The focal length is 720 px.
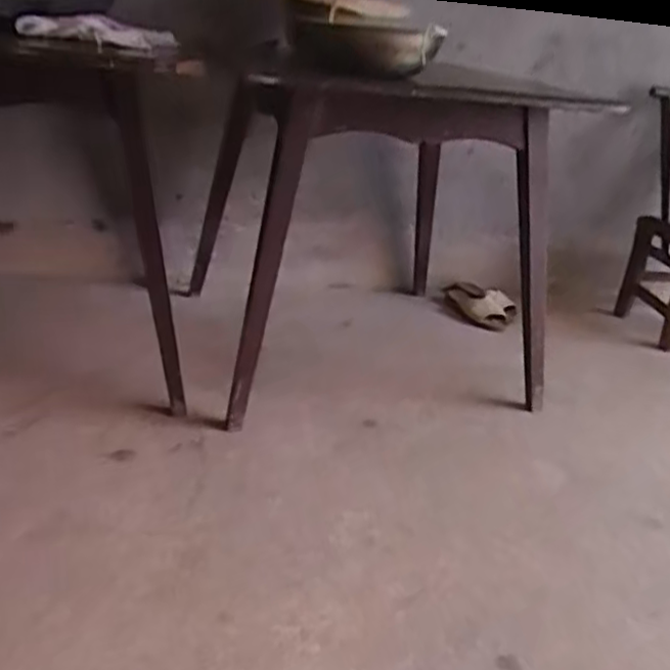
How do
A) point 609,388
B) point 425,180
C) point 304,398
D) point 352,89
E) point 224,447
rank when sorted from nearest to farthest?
point 352,89, point 224,447, point 304,398, point 609,388, point 425,180

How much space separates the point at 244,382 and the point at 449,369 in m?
0.586

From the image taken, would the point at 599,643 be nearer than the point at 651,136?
Yes

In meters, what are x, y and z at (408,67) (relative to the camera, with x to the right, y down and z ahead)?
(0.128, -0.464, 1.248)

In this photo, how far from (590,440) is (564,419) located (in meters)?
0.080

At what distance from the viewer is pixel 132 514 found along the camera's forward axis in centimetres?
107.9

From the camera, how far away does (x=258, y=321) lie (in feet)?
4.304

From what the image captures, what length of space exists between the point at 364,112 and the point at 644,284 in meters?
1.319

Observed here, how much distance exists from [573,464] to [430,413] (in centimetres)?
30.3

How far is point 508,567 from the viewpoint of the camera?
110.3 cm

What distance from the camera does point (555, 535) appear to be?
118.4 cm

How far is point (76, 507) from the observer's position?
1092mm

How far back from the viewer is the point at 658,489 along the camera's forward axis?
51.46 inches

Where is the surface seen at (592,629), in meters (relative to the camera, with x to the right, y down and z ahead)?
(0.360, 0.411, 1.005)

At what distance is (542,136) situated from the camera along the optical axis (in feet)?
4.666

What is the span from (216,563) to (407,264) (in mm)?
1393

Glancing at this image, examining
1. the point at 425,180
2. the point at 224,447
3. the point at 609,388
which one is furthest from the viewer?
the point at 425,180

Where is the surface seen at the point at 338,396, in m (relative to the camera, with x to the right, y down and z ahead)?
(0.006, 0.130, 1.523)

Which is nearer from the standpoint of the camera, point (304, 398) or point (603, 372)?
point (304, 398)

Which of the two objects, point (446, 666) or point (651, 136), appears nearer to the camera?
point (446, 666)

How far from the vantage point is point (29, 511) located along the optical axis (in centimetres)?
107.8

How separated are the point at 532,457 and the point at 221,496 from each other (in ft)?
1.987

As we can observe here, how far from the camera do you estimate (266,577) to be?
3.317ft
